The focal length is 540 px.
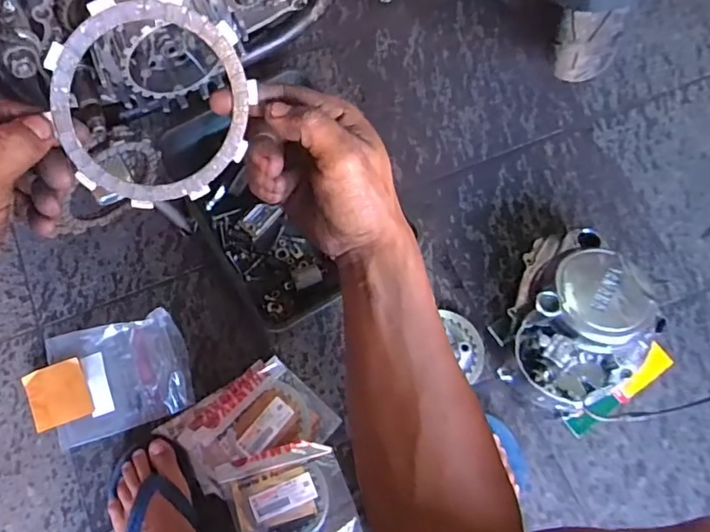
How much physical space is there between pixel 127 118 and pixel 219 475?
454 millimetres

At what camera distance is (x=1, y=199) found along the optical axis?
9.26 inches

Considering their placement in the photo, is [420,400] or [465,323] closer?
[420,400]

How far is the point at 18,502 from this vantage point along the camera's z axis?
0.635 m

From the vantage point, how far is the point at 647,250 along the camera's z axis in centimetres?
85.0

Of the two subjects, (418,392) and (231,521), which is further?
(231,521)

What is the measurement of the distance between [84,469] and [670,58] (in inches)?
42.89

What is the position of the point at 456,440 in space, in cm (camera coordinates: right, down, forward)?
(6.2, 11.1, 36.1)

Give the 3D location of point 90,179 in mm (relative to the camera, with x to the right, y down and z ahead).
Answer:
(-157, -52, 296)

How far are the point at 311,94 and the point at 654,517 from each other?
712 millimetres

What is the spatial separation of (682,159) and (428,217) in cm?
39.5

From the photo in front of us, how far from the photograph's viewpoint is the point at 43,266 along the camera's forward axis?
73.0cm

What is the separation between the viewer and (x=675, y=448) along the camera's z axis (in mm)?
778

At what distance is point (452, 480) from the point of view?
0.354 m

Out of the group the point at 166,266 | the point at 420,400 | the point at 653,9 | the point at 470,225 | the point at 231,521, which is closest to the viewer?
the point at 420,400

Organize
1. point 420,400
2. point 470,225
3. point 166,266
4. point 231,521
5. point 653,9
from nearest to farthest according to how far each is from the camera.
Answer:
point 420,400, point 231,521, point 166,266, point 470,225, point 653,9

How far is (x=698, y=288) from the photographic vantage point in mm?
851

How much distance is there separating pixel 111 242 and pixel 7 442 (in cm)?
31.0

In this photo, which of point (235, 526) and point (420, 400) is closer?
point (420, 400)

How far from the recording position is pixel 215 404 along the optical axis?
702mm

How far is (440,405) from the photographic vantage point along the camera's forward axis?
36.2cm

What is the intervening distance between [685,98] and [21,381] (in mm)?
1076

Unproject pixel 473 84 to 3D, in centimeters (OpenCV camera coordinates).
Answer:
(18.3, -29.2, 90.8)
